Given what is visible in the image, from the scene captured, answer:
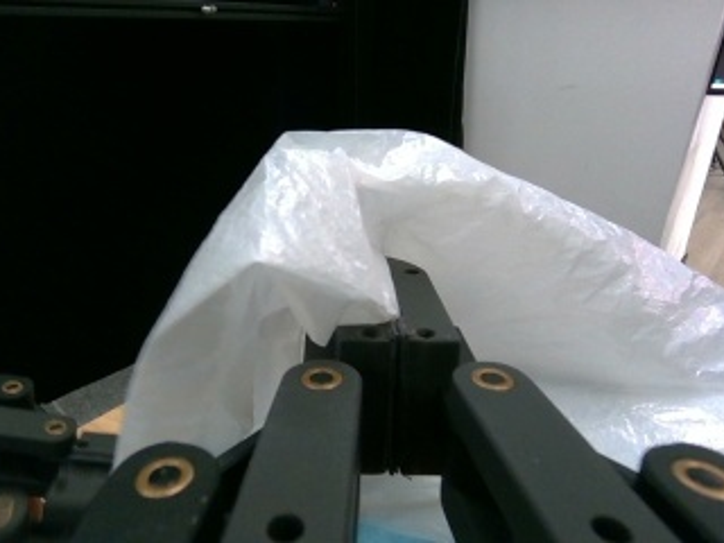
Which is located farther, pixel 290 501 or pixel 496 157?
pixel 496 157

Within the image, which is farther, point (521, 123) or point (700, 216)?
point (700, 216)

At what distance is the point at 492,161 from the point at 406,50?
62.3cm

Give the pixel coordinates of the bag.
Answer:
(555, 295)

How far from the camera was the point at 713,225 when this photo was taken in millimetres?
2762

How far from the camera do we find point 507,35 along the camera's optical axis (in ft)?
5.628

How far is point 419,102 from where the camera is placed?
148.8cm

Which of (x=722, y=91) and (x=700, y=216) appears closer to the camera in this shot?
(x=722, y=91)

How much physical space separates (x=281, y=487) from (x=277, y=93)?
1.448 meters

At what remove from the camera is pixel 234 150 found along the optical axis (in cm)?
133.3

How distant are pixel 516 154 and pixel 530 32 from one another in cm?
40.5

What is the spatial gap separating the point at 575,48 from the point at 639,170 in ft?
1.446

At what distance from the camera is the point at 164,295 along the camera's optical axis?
1307 millimetres

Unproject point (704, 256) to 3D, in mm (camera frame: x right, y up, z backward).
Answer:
(1605, 69, -2389)

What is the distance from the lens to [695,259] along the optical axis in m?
2.356

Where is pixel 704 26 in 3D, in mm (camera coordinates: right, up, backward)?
(954, 685, -1420)

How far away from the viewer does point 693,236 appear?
263.4 centimetres

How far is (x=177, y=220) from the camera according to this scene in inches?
49.86
